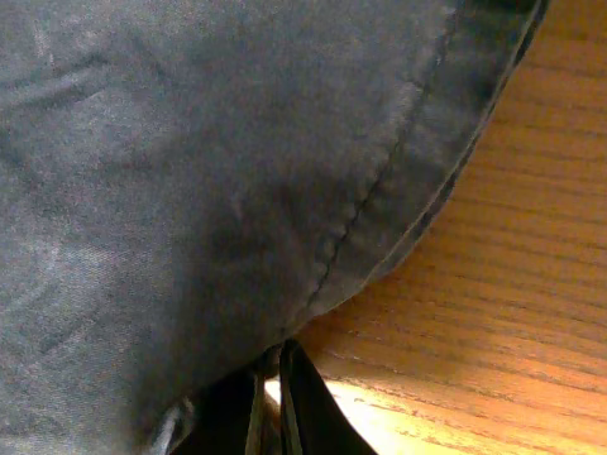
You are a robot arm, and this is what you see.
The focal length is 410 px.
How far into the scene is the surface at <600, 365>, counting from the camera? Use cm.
9.0 cm.
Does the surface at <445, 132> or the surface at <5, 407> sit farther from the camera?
The surface at <5, 407>.
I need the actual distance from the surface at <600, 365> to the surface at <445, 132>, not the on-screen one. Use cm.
5.8 cm.
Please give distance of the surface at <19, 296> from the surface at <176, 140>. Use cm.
6.0 cm.
